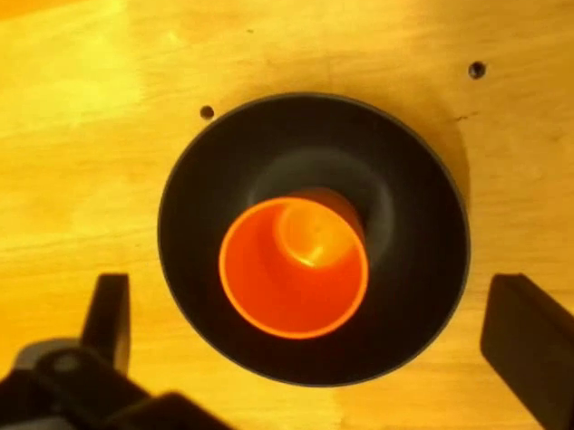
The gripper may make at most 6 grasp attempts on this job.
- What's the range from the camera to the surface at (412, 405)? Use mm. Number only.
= 469
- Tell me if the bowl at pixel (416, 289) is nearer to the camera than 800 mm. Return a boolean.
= true
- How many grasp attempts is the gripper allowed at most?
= It is allowed at most 6 grasp attempts.
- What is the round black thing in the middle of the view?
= It is a bowl.
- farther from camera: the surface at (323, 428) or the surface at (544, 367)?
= surface at (323, 428)
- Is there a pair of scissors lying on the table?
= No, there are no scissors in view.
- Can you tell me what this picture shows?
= An orange cup sits inside a black bowl on a light wooden surface, with dark gripper parts showing at the edges.
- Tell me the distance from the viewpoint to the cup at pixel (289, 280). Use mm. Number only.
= 399
